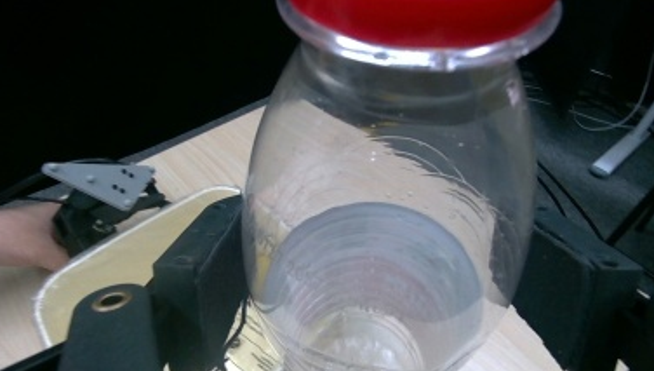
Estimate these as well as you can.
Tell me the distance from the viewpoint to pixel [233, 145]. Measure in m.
0.593 m.
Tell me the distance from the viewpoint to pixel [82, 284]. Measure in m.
0.271 m.
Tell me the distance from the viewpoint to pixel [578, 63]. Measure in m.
1.540 m.
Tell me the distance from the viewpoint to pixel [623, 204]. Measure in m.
1.351 m.
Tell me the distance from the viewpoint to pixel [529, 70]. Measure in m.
1.954 m.
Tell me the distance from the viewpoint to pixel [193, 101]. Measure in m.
1.113 m.
